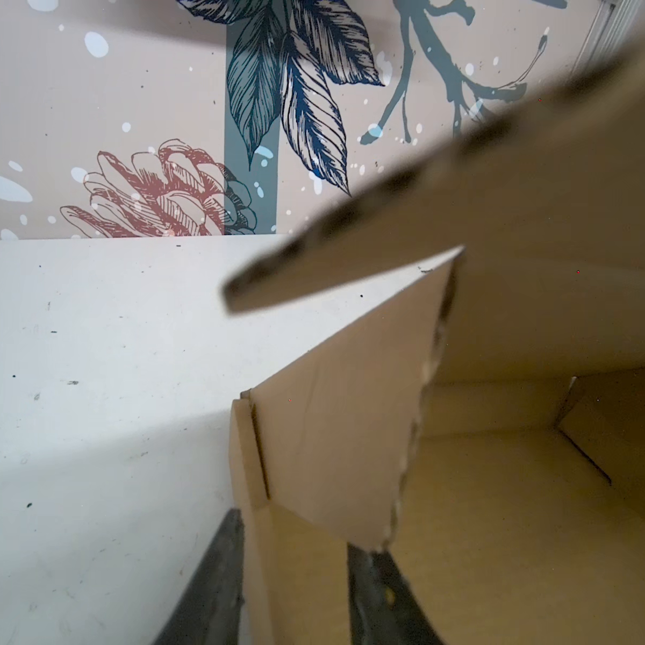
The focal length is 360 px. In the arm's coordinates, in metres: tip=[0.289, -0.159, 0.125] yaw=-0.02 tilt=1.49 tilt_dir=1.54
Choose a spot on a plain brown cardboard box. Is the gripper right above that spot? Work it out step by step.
Plain brown cardboard box: pixel (598, 558)
Spot straight below the gripper: (266, 632)
Gap right in the picture ≈ 0.203 m
Gap up in the picture ≈ 0.059 m
Picture right, in the arm's axes = (cos(yaw), sin(yaw)) = (cos(-0.02), sin(-0.02)) = (1.000, -0.020)
Picture up, in the arm's axes = (-sin(yaw), cos(yaw)) = (0.020, 1.000)
Move = gap right · picture right + gap up · picture up = 0.203 · (1.000, -0.020) + 0.059 · (0.020, 1.000) = (0.204, 0.055) m
Target = tip + move = (0.289, -0.159) + (0.204, 0.055) = (0.493, -0.104) m
Distance to move = √(0.204² + 0.055²) = 0.211 m
Lined up (within 0.02 m)? 0.211 ≥ 0.02, so no
